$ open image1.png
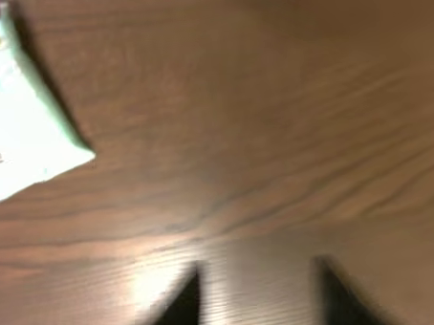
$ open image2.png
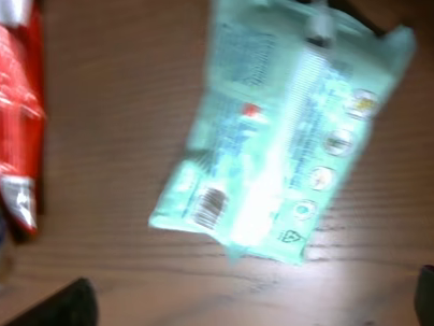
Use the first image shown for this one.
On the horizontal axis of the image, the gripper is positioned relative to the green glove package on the right.
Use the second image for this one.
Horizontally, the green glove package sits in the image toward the right.
